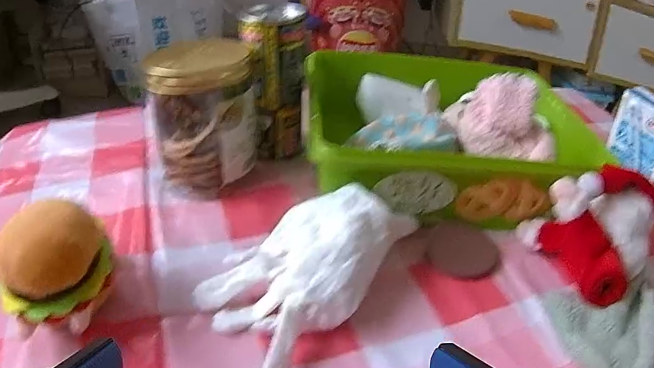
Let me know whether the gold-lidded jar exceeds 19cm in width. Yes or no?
no
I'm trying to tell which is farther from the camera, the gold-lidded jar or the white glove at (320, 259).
gold-lidded jar
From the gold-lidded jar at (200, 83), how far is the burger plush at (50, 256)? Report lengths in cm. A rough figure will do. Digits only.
16
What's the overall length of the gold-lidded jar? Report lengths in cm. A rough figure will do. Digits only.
12
